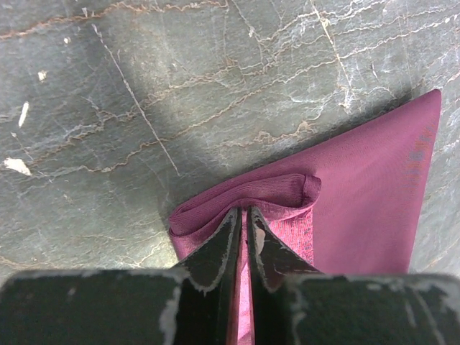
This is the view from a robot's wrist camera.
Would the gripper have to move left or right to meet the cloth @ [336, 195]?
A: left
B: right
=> B
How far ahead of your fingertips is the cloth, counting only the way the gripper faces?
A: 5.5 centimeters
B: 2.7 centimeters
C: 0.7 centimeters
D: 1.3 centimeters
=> B
